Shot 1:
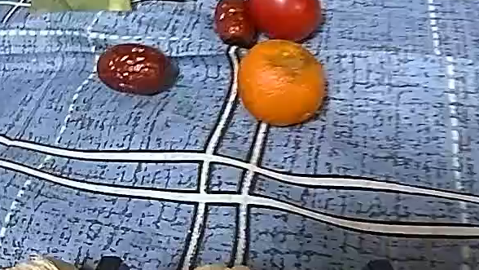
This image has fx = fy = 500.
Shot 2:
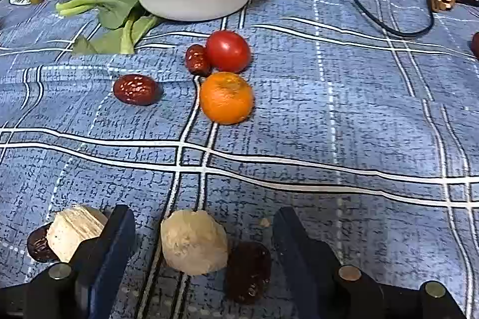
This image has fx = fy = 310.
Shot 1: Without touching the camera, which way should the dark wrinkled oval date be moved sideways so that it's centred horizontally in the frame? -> right
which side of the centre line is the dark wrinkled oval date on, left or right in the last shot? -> left
